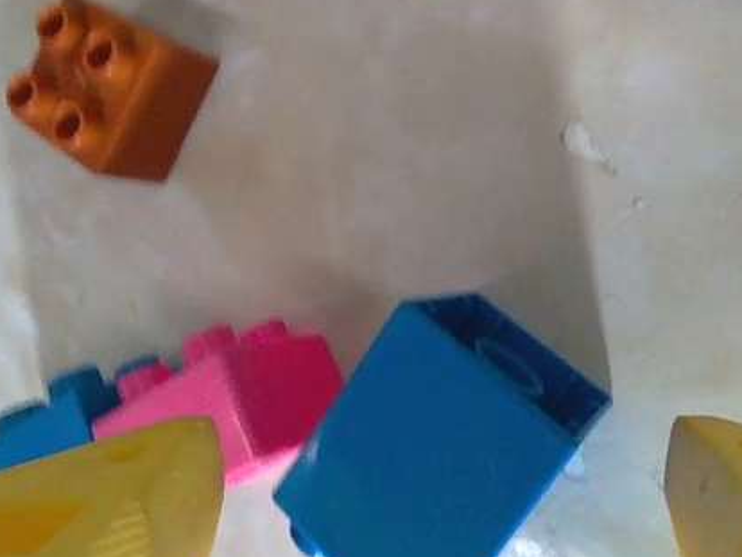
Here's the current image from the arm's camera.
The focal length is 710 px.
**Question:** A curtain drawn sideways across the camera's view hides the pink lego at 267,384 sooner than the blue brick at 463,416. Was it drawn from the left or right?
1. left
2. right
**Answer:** 1

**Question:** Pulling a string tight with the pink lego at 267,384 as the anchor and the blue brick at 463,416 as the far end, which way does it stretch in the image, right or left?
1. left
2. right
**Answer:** 2

